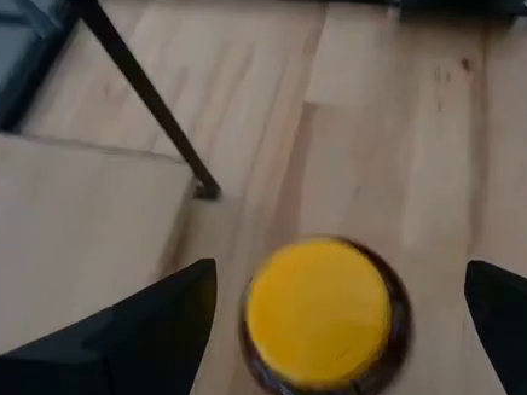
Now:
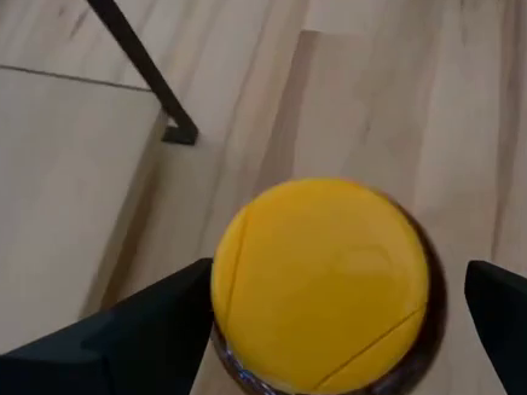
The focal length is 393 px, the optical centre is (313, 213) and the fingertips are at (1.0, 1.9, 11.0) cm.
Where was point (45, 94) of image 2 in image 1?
[94, 166]
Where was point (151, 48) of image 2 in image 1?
[181, 120]
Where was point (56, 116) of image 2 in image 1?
[107, 184]
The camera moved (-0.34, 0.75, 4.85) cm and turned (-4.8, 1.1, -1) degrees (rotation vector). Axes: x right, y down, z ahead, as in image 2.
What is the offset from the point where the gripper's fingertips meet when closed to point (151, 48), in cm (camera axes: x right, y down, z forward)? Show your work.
Same point in image 1: (181, 120)
Lens distortion: small
With the camera's turn undone = (181, 120) rotated by (4.8, -1.1, 1) degrees = (171, 81)
Disparity in y = 81 - 48 = 33 px
Pixels from centre = 81 - 213 = -132 px
Depth = (focal length * move down - pixels from centre * move ahead) / disparity = (393 * 0.75 - (-132) * 4.85) / 33 = (294.75 - (-640.2)) / 33 = 934.95 / 33 = 28.3 cm
Right of the camera: about -11.8 cm
Down from the camera: about -12.0 cm
From the fingertips = (right, down, depth) - fingertips = (-11.8, -12.0, 28.3) - (1.0, 1.9, 11.0) = (-12.8, -13.9, 17.3) cm
Is that point where the fingertips would close? no
